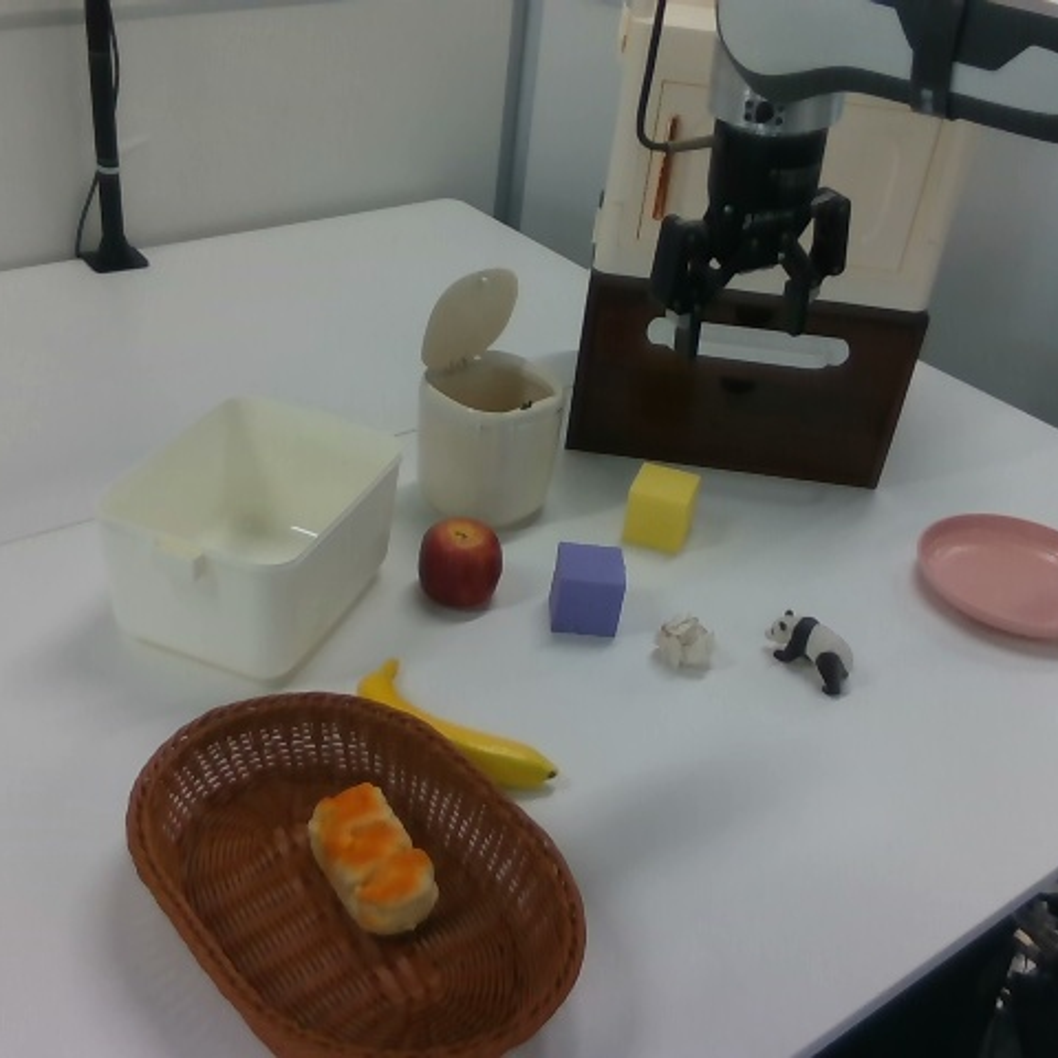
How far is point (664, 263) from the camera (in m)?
0.926
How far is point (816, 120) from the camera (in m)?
0.856
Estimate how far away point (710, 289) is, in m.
0.938
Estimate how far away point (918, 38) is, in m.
0.659
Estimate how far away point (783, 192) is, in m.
0.886
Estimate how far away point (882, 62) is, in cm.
67.8
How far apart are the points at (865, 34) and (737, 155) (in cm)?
20.5
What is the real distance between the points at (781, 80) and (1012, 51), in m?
0.131
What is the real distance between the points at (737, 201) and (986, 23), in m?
0.271
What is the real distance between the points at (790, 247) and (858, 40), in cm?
26.3
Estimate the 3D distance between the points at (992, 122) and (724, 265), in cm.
28.6
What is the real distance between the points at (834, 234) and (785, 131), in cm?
11.4
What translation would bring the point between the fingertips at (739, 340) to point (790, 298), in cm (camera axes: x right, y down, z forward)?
3.8, -3.1, 0.2
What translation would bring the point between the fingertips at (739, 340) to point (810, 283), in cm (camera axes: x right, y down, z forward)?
4.7, -3.9, -1.9
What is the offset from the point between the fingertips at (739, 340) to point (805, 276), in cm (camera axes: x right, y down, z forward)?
4.3, -4.3, -2.4
